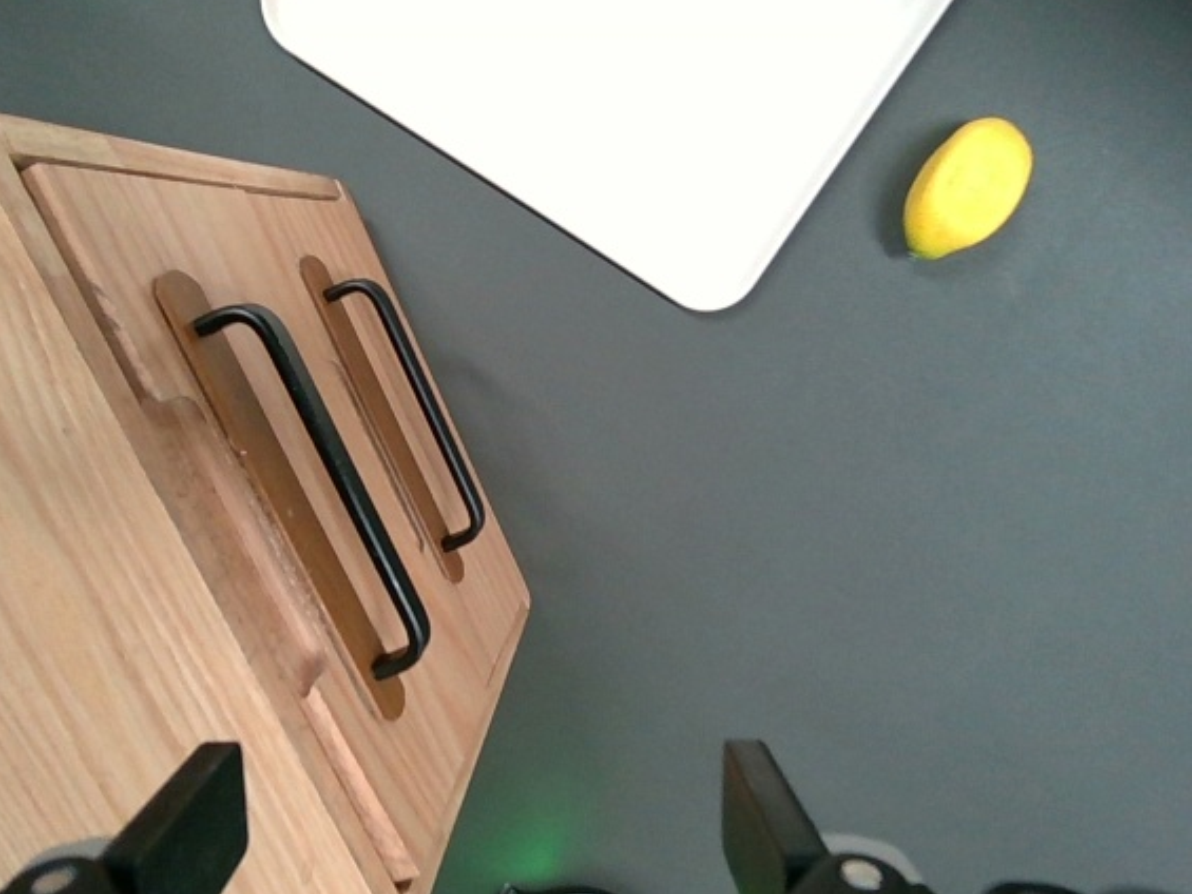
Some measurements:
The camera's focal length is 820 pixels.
How wide does the hand have to open to take the yellow lemon at pixel (969, 186)?
58 mm
Which has more distance from the camera: the yellow lemon at pixel (969, 186) or the black handle at pixel (256, 317)?
The yellow lemon is further.
I'm wondering how far the black handle at pixel (256, 317) is from the yellow lemon at pixel (969, 186).
Straight line: 405 mm.
